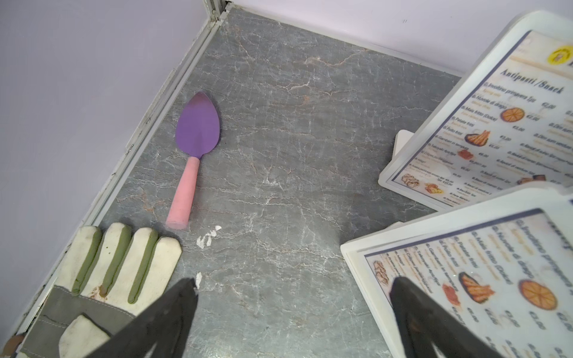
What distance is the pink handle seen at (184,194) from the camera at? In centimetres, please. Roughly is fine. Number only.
28

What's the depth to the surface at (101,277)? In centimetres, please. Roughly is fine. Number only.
26

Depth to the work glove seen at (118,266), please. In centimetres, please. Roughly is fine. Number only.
27

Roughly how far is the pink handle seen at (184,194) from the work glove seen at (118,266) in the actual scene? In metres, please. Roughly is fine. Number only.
0.12

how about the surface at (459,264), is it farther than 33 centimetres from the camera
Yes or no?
No.

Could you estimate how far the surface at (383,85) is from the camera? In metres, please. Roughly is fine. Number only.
0.39

